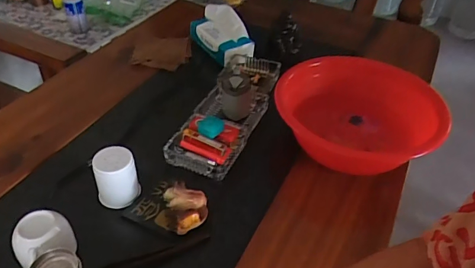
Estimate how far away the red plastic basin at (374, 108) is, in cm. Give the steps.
Endpoints: (274, 90), (448, 134)
Actual size ~ 35.9 cm
Size in pixels = sqrt((448 - 274)**2 + (134 - 90)**2) = 179 px
Focal length ~ 410 px
Distance = focal length * actual size / size in pixels = 410 * 35.9 / 179 = 82.2 cm
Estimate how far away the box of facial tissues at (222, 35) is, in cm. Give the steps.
Endpoints: (204, 9), (253, 55)
Actual size ~ 17.0 cm
Size in pixels = sqrt((253 - 204)**2 + (55 - 9)**2) = 67 px
Distance = focal length * actual size / size in pixels = 410 * 17.0 / 67 = 104.0 cm
